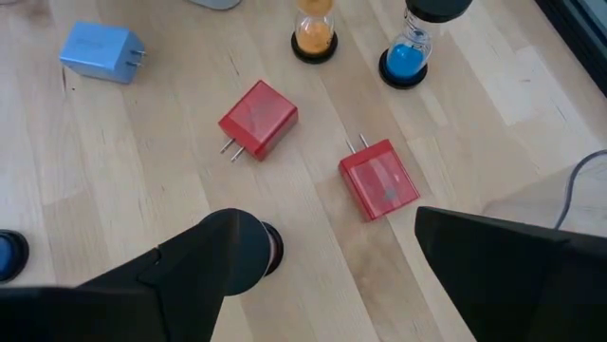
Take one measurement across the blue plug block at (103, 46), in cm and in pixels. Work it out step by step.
Physical size ≈ 5.2 cm
Edge pixels: (97, 78), (108, 24)
Size in the image = √((108 - 97)² + (78 - 24)²) = 55 px
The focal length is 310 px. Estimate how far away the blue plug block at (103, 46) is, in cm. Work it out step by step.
Distance from the camera = focal length × physical size / size in the image = 310 × 5.2 / 55 = 29.3 cm
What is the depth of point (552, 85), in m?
0.293
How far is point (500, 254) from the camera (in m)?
0.068
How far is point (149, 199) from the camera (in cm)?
27.6
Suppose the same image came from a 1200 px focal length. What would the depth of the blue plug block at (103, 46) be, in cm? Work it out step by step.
Distance from the camera = focal length × physical size / size in the image = 1200 × 5.2 / 55 = 113.5 cm
